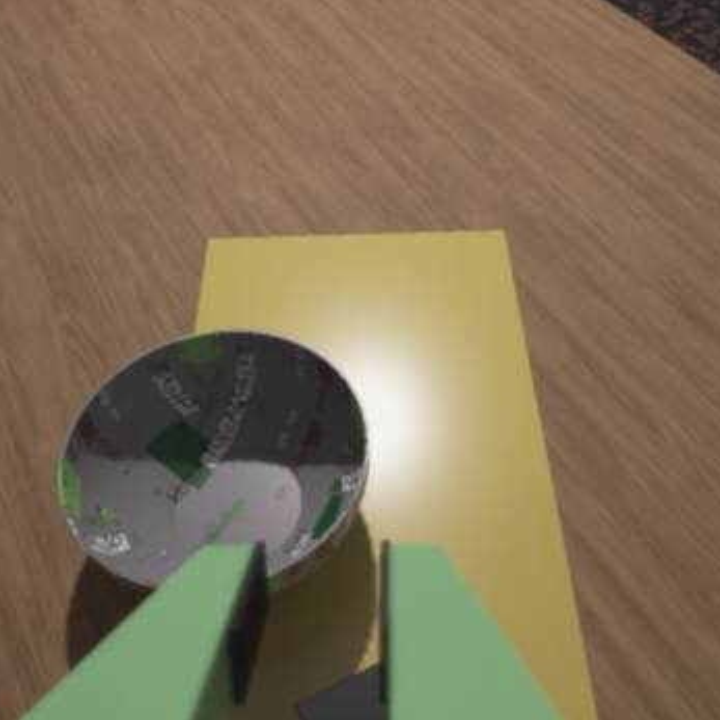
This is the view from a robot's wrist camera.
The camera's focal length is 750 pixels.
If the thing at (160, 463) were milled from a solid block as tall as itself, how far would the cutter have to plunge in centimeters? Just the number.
6
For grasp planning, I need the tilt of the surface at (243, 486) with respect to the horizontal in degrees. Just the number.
0
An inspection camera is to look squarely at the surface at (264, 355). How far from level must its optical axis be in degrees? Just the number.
9
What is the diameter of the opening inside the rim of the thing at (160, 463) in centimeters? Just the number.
15
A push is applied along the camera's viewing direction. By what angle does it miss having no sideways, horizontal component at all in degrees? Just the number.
39
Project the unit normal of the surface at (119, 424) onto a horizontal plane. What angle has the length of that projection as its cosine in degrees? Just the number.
20
